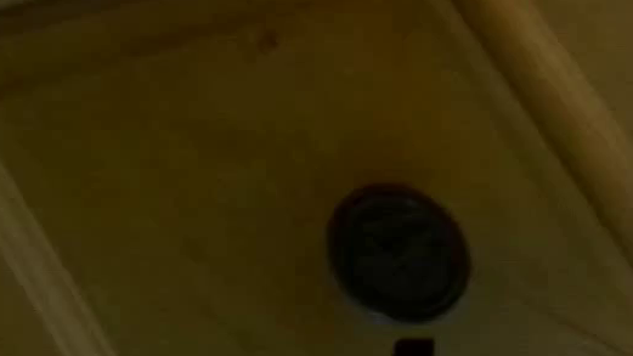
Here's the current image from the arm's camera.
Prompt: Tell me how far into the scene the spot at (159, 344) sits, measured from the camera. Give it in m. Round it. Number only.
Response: 0.19

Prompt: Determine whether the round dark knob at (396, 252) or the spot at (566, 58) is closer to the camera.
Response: round dark knob at (396, 252)

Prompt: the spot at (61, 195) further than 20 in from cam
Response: no

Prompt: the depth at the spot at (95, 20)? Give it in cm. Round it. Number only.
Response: 22

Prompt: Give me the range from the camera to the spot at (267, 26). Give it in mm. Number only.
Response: 230

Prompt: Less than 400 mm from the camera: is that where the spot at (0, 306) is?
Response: yes

